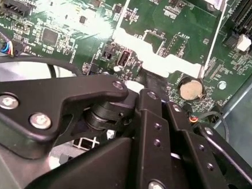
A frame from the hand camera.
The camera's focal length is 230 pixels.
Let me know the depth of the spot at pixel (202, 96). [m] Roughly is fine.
0.20 m
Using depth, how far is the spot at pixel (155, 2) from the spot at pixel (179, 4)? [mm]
17 mm
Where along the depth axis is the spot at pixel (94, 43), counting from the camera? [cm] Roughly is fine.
18 cm
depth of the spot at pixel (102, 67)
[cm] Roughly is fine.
19 cm
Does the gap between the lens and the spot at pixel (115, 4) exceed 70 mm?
yes
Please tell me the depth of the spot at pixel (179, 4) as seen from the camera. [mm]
162 mm
